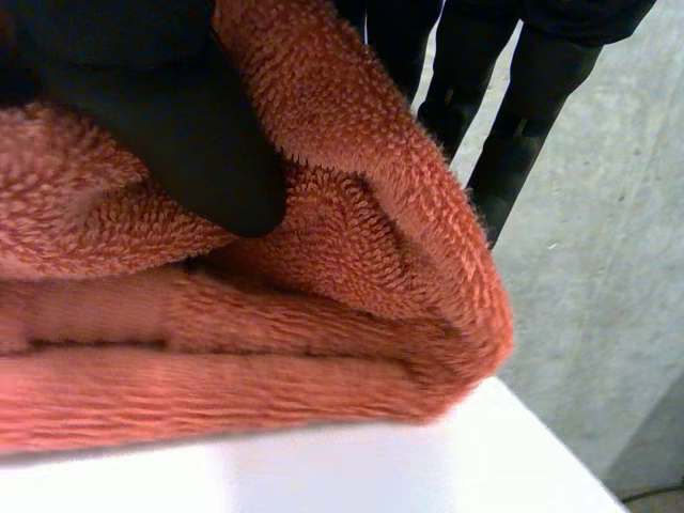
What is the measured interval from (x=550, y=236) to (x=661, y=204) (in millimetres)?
210

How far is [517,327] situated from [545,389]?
17.5 centimetres

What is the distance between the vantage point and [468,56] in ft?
0.464

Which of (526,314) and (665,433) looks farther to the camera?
(665,433)

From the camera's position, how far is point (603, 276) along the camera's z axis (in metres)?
0.715

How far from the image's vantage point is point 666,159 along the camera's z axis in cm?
65.8

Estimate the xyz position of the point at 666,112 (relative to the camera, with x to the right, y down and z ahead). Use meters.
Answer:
(0.493, -0.211, 0.626)

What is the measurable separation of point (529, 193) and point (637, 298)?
34.4 cm

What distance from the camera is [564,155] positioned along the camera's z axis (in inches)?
24.01

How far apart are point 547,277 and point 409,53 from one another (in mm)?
635

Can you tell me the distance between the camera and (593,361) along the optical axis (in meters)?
0.792

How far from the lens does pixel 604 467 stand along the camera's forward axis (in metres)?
0.935

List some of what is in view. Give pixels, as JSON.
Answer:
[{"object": "towel", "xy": [322, 332]}]

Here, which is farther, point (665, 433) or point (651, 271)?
point (665, 433)

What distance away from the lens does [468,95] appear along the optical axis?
0.148 meters

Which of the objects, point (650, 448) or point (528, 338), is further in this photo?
point (650, 448)

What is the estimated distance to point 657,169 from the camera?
66.0cm

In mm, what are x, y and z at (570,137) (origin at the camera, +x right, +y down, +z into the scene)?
(333, -166, 601)
